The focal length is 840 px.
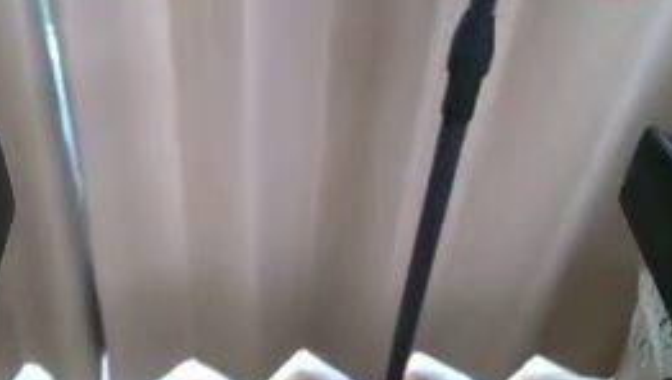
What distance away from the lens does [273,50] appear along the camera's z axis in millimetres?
913

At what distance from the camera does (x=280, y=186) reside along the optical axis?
3.514 feet

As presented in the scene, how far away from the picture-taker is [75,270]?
109.1 centimetres

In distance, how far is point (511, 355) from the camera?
1355 mm

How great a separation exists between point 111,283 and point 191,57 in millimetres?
353

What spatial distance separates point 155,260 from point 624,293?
2.273ft

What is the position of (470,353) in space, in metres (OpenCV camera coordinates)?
(0.211, 0.259, 1.375)

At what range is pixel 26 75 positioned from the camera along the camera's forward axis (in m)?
0.88

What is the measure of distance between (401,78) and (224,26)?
0.698 feet

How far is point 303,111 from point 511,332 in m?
0.52

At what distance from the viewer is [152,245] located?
44.22 inches

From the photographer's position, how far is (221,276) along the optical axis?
117.6 cm

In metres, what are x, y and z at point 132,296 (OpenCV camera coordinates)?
(-0.285, 0.147, 1.162)

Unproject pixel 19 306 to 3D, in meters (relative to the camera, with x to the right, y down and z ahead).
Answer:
(-0.473, 0.174, 1.230)

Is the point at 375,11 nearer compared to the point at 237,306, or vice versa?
the point at 375,11

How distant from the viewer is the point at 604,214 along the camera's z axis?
1.19 metres

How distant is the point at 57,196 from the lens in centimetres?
99.4

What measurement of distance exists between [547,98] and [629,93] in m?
0.09

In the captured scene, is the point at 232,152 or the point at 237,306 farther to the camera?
the point at 237,306

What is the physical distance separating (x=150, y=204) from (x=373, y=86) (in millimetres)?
320
